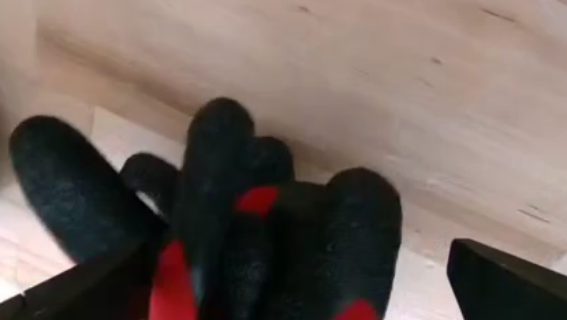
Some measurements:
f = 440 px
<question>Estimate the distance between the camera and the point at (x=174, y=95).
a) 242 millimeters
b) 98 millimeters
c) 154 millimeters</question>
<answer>c</answer>
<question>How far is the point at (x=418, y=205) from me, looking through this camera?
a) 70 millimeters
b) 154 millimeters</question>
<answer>b</answer>
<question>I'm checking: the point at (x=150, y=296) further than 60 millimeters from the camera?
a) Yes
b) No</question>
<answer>a</answer>
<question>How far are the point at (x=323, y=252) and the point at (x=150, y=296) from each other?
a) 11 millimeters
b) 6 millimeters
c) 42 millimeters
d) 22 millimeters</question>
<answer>c</answer>
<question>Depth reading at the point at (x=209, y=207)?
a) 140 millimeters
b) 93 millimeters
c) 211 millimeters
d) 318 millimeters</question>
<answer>b</answer>
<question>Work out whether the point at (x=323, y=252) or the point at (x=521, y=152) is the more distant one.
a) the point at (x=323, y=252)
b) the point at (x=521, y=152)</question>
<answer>b</answer>
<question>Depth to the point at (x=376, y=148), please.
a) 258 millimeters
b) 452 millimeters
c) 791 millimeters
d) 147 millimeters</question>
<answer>d</answer>
